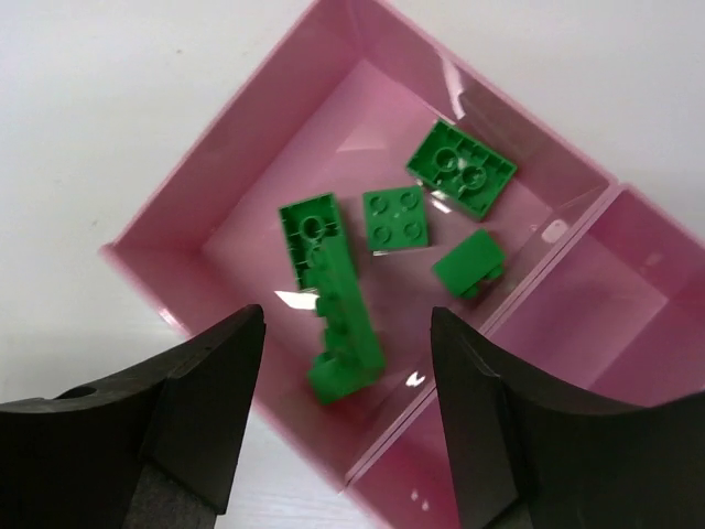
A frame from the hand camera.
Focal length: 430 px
If the smaller pink bin seen at column 614, row 304 were pushed to the left in the image, would it end up nearer the photo's centre?
yes
If air were blown at the smaller pink bin seen at column 614, row 304 from the photo's middle outward, which way would the smaller pink bin seen at column 614, row 304 be pushed, left or right?
right
